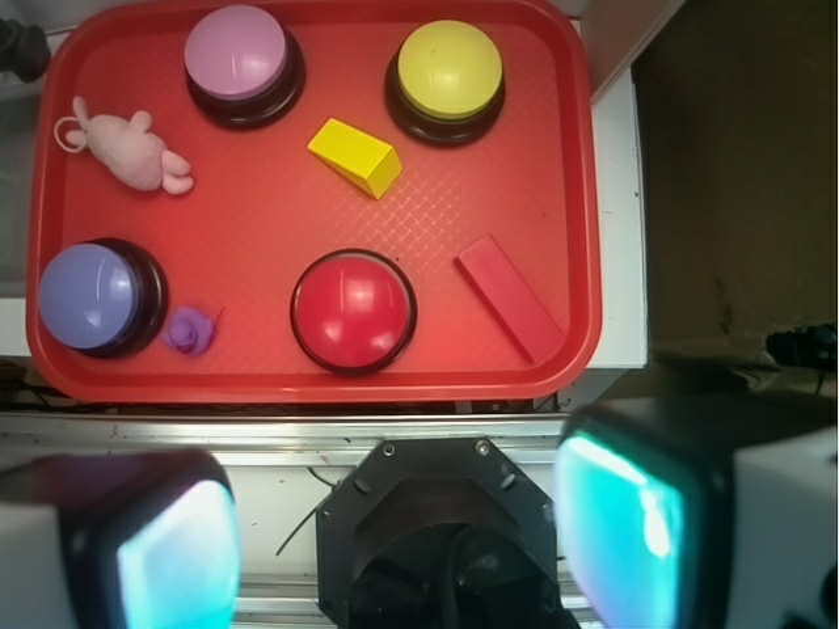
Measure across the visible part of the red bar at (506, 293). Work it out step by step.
True size ~ 10.0 cm
Opposite edges: (471, 246), (552, 354)
Size in pixels = sqrt((552 - 471)**2 + (354 - 246)**2) = 135 px
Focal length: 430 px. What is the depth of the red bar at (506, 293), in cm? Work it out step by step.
Distance = focal length * true size / size in pixels = 430 * 10.0 / 135 = 31.9 cm
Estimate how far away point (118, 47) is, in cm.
32.5
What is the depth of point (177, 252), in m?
0.316
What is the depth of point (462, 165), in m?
0.330
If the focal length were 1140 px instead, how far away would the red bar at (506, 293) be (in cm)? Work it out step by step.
Distance = focal length * true size / size in pixels = 1140 * 10.0 / 135 = 84.4 cm
